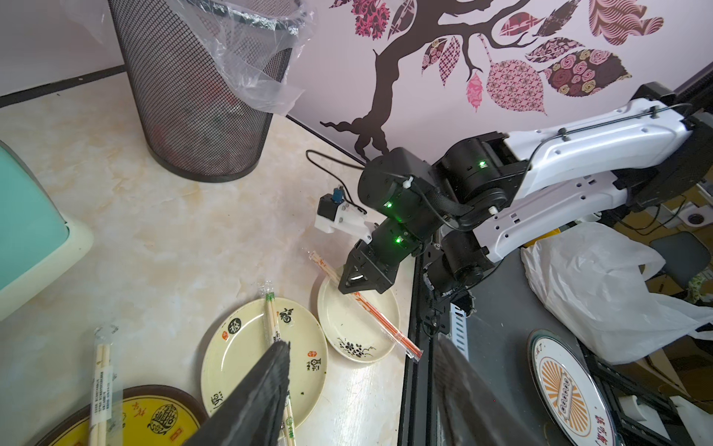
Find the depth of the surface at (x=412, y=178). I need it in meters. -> 0.253 m
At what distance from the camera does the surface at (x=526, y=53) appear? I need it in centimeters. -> 53.1 cm
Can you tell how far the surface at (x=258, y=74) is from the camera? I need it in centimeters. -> 31.8 cm
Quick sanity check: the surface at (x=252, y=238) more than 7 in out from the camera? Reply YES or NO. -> YES
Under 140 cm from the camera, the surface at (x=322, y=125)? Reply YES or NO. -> YES
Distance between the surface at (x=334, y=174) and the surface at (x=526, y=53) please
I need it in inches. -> 19.0 in
